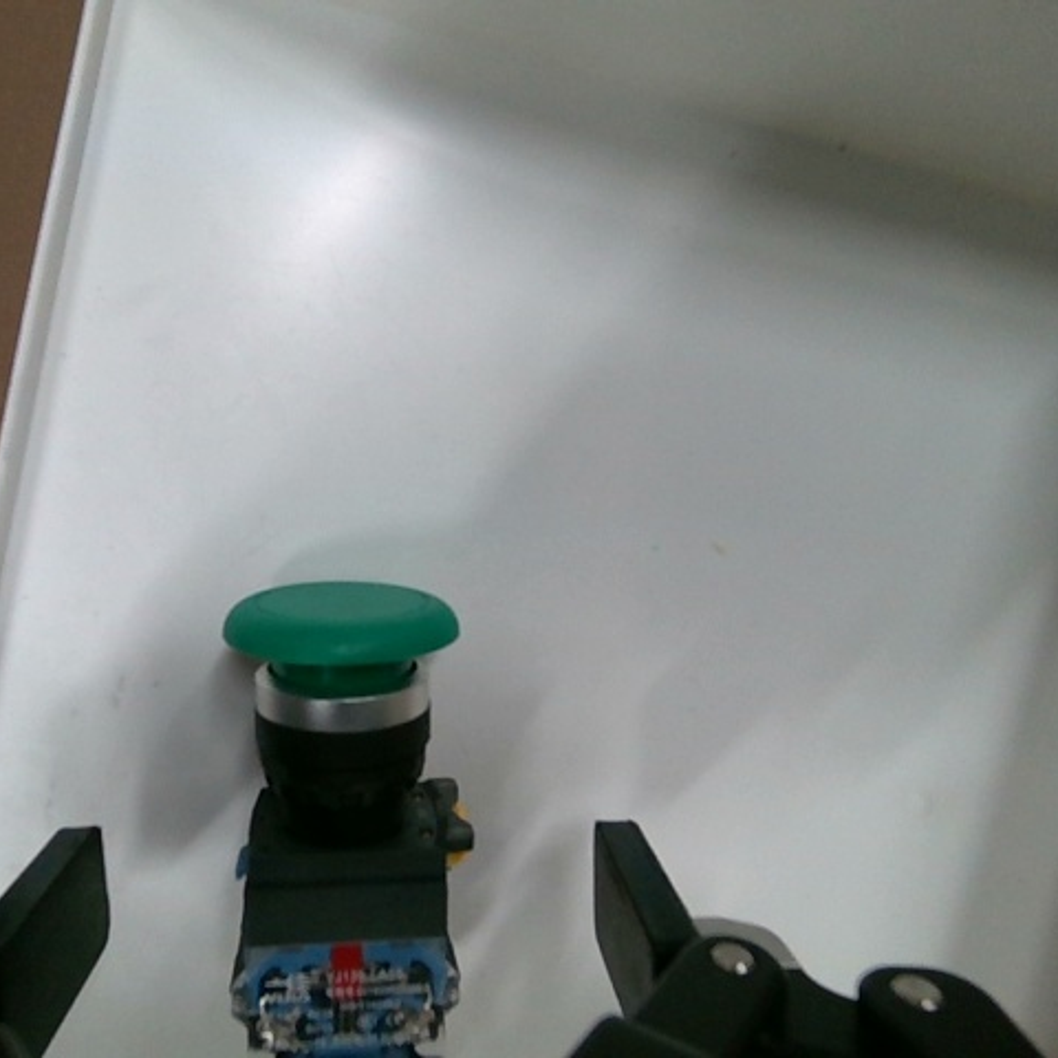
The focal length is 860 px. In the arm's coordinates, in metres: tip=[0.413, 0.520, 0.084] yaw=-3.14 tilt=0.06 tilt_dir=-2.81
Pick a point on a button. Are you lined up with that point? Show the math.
Button: pixel (340, 816)
Going straight down, the gripper lands at: (350, 842)
Gap right in the picture ≈ -0.002 m
Gap up in the picture ≈ 0.005 m
Picture right, in the arm's axes = (cos(yaw), sin(yaw)) = (cos(-3.14), sin(-3.14)) = (-1.000, -0.002)
Picture up, in the arm's axes = (-sin(yaw), cos(yaw)) = (0.002, -1.000)
Move = gap right · picture right + gap up · picture up = -0.002 · (-1.000, -0.002) + 0.005 · (0.002, -1.000) = (0.002, -0.005) m
Target = tip + move = (0.413, 0.520) + (0.002, -0.005) = (0.415, 0.515) m
Length of the move = √(0.002² + (-0.005)²) = 0.005 m
Lined up (within 0.02 m)? 0.005 < 0.02, so yes
